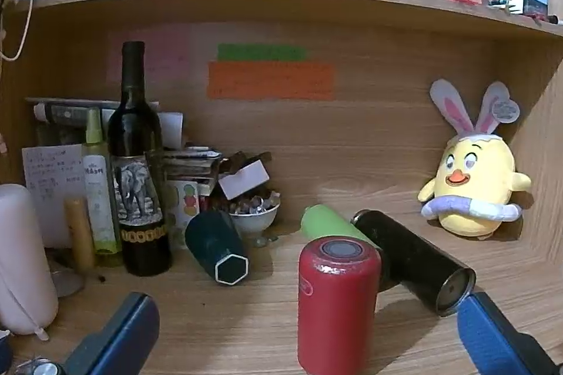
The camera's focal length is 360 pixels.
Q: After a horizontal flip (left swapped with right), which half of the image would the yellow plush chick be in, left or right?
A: left
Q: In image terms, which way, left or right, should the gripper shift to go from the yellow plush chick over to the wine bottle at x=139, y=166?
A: left
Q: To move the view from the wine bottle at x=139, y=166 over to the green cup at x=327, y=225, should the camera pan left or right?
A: right
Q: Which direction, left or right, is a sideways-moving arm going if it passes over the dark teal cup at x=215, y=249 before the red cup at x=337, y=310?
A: right
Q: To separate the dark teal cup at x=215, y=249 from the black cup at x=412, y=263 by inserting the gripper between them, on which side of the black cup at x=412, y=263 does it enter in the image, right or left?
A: left
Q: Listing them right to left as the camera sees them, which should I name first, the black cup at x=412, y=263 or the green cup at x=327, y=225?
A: the black cup
